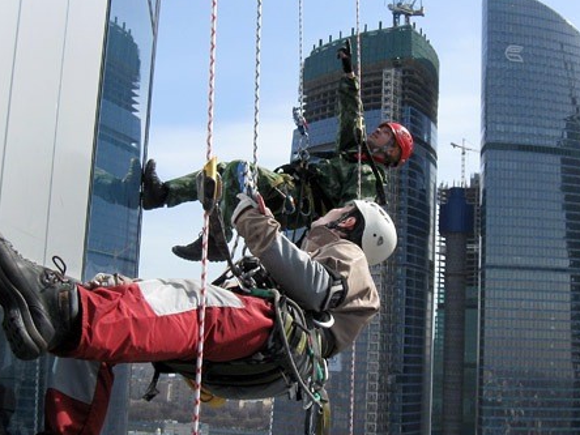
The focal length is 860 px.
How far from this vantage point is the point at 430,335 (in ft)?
215

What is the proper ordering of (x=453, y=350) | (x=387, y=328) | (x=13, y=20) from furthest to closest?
(x=453, y=350) → (x=387, y=328) → (x=13, y=20)

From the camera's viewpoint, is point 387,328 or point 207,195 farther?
point 387,328

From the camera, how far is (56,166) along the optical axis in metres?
2.89

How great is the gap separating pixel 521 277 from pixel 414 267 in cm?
758

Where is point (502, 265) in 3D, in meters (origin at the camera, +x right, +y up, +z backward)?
(15.10, -3.45, -60.25)

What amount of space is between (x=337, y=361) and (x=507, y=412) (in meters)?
14.0

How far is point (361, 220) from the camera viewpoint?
3320 mm

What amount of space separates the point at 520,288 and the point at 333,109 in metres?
19.4

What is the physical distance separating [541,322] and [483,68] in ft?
64.4

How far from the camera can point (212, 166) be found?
2462 millimetres

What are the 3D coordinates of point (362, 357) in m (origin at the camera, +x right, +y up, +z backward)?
(4.84, -9.31, -57.15)

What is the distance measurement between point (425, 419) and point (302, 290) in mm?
64396

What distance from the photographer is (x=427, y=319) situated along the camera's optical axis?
213 feet

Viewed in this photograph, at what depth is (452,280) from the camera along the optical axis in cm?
7190

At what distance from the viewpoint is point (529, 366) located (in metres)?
58.3

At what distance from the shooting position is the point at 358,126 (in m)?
4.74

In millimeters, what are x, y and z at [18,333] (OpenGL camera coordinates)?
(-598, -256, -1945)

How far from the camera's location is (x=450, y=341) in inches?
2802

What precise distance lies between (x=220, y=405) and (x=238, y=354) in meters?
1.05

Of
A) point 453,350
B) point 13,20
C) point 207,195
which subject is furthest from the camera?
point 453,350

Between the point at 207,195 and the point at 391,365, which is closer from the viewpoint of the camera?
the point at 207,195

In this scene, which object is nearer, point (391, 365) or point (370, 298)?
point (370, 298)
